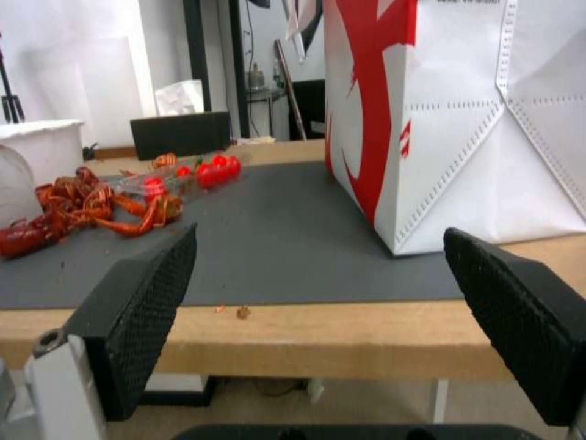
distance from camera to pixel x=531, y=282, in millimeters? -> 81
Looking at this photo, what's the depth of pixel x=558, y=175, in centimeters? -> 25.9
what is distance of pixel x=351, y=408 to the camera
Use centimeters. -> 109.4
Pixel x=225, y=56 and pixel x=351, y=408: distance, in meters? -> 1.251
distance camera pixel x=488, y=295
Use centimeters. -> 9.4
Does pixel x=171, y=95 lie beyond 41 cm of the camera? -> yes
